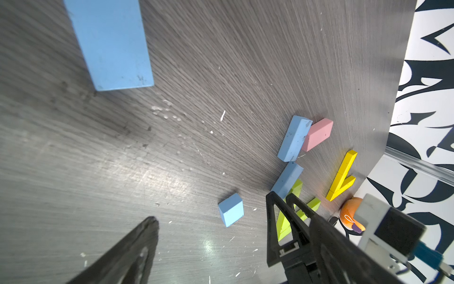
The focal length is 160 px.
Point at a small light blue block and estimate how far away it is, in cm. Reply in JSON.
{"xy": [300, 123], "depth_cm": 20.2}
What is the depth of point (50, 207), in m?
0.104
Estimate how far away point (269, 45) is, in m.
0.147
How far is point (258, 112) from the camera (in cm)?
17.4
